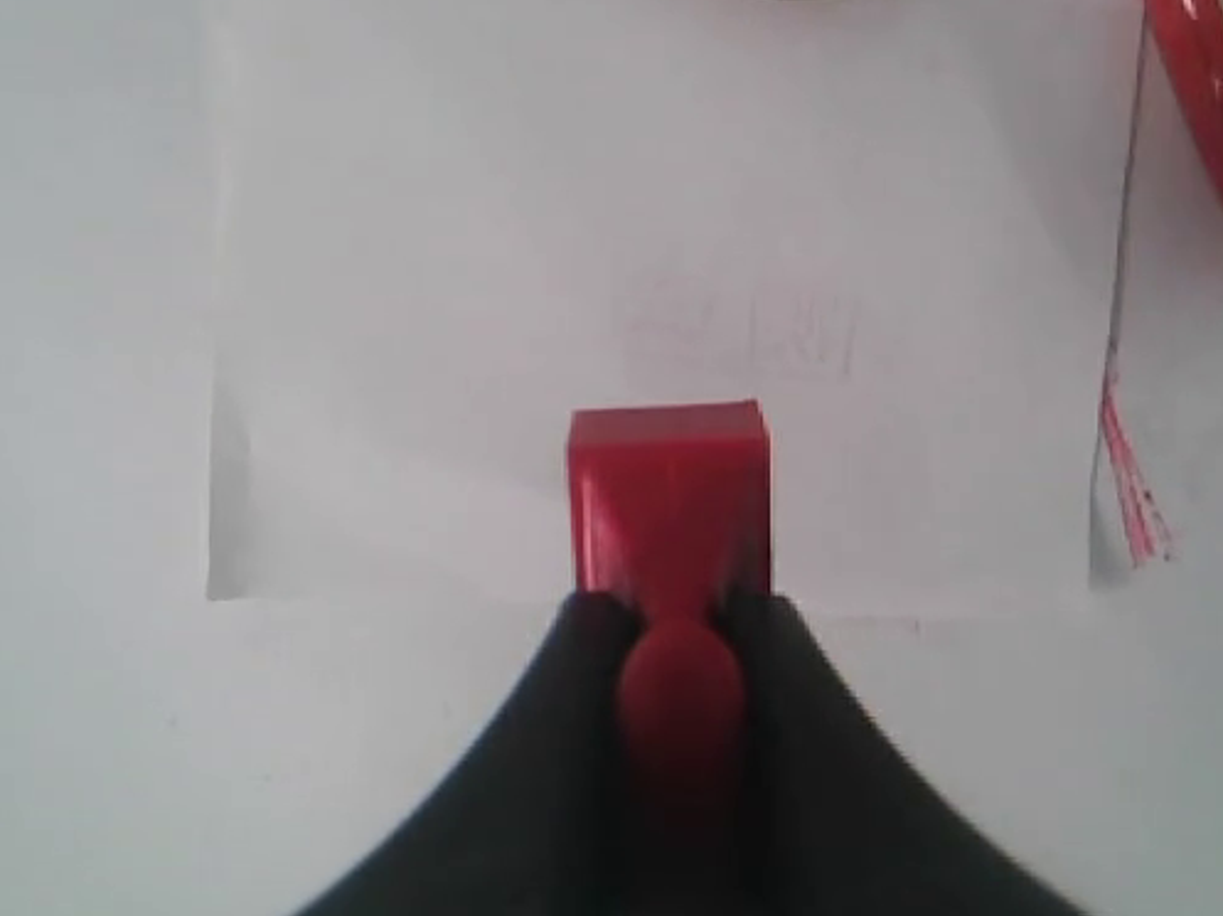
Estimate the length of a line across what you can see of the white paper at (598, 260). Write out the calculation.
Physical size ~ 14.1 cm
Endpoints: (226, 248), (1111, 278)
Apparent size = sqrt((1111 - 226)**2 + (278 - 248)**2) = 886 px
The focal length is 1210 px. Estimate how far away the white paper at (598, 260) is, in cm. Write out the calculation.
Distance from the camera = focal length * physical size / apparent size = 1210 * 14.1 / 886 = 19.3 cm
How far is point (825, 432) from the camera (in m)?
0.198
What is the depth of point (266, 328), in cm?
18.6
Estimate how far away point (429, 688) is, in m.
0.194
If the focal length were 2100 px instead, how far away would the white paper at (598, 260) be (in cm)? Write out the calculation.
Distance from the camera = focal length * physical size / apparent size = 2100 * 14.1 / 886 = 33.4 cm
